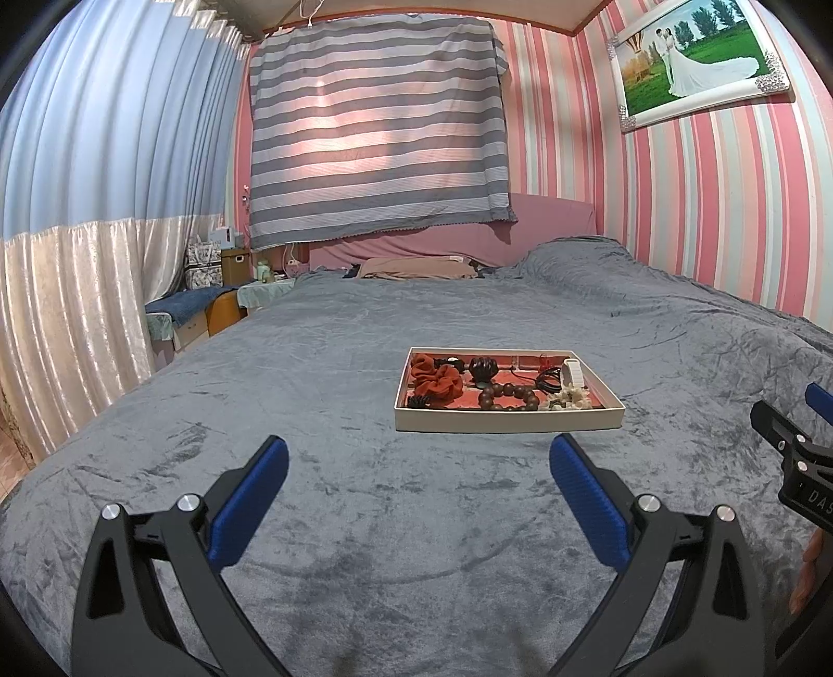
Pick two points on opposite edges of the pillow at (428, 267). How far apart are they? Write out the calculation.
Physical size ≈ 67.1 cm
Edge pixels: (358, 267), (473, 267)
Size in pixels = 473 - 358 = 115 px
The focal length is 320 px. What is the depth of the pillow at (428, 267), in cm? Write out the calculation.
Distance = focal length * physical size / size in pixels = 320 * 67.1 / 115 = 186.7 cm
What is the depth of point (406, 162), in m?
1.801
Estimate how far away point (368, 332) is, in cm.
82.2
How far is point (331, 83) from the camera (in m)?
1.584
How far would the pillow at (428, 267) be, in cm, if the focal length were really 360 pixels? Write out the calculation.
Distance = focal length * physical size / size in pixels = 360 * 67.1 / 115 = 210.1 cm
